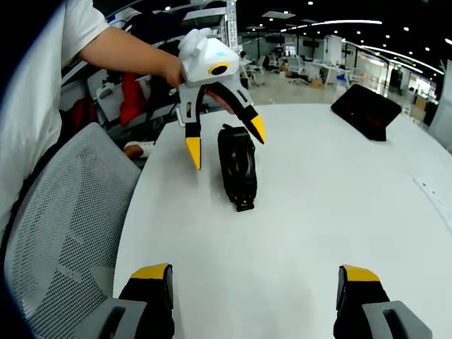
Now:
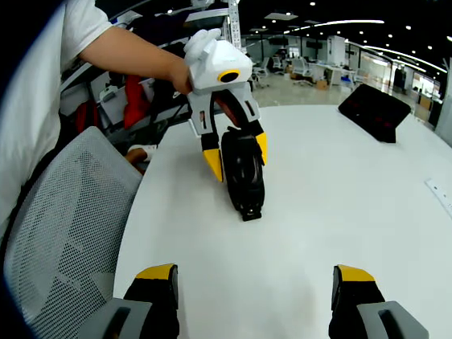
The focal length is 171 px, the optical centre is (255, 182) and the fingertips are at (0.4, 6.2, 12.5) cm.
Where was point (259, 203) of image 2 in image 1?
[252, 195]
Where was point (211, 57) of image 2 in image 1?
[202, 53]
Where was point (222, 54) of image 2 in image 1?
[212, 50]
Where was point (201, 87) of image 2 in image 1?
[194, 80]
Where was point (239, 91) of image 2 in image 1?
[229, 82]
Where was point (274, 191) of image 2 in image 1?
[268, 185]
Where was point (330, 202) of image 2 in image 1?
[320, 197]
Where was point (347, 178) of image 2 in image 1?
[336, 174]
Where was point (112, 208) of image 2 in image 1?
[111, 201]
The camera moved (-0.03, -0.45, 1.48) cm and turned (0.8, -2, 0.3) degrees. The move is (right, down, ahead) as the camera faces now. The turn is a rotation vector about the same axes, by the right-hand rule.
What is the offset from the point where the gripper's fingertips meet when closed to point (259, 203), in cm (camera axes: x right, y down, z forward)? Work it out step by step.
Same point in image 1: (252, 195)
Lens distortion: small
With the camera's turn undone = (252, 195) rotated by (-0.8, 2, -0.3) degrees = (258, 197)
Disparity in y = 197 - 203 = -6 px, too small to triangulate
Depth by eye ≈ 21.1 cm
Right of the camera = (x - centre x) · depth / focal length = (259 - 255) · 21.1 / 171 = 0.5 cm
Down from the camera = (y - centre y) · depth / focal length = (203 - 182) · 21.1 / 171 = 2.6 cm
From the fingertips = (right, down, depth) - fingertips = (0.5, 2.6, 21.1) - (0.4, 6.2, 12.5) = (0.1, -3.6, 8.6) cm
Between the fingers? no
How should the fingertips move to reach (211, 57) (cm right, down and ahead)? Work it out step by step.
Same point in image 1: (202, 53)
Lens distortion: too large to triangulate
Depth by eye ≈ 15.3 cm
Right of the camera ≈ -5.1 cm
Down from the camera ≈ -14.5 cm
From the fingertips = (right, down, depth) - fingertips = (-5.1, -14.5, 15.3) - (0.4, 6.2, 12.5) = (-5.5, -20.7, 2.8) cm
Between the fingers? no
